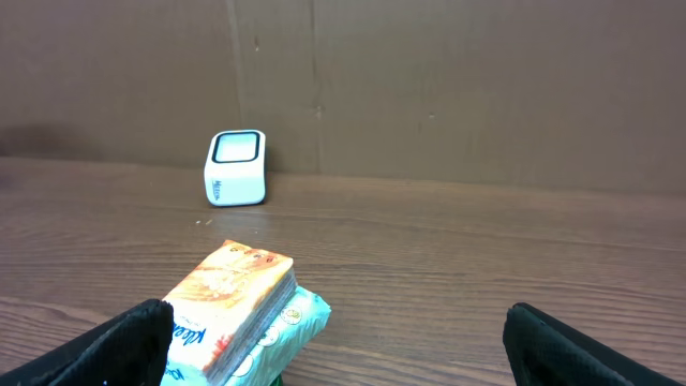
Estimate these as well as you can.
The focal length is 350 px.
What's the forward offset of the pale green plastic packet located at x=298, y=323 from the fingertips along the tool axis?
76 millimetres

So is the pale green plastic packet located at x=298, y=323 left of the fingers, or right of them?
left

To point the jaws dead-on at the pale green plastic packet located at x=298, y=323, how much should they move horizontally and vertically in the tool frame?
left 24 millimetres, down 78 millimetres

